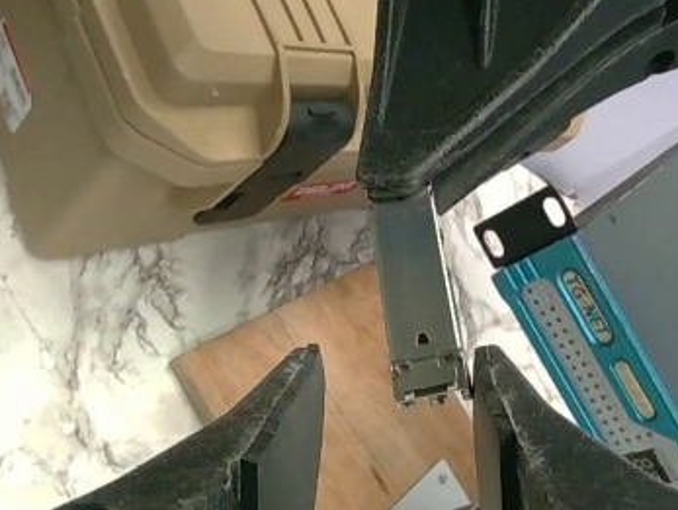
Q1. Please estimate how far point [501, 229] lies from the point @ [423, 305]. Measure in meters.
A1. approx. 0.165 m

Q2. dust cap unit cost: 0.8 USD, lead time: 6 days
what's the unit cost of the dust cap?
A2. The dust cap costs 0.8 USD per unit.

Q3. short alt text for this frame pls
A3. Black gripper fingers around a slim metal module above a marble-patterned surface, with a tan case and a teal-fronted device nearby.

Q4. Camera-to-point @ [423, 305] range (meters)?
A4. approx. 0.144 m

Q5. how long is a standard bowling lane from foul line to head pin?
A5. It's 60 feet, or about 18.3 m, from the foul line to the head pin.

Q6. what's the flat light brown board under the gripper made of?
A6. It looks like it's made of wood.

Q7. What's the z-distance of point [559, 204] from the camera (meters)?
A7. approx. 0.283 m

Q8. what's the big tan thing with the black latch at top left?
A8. It looks like a hard plastic case or toolbox.

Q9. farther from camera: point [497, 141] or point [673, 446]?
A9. point [673, 446]

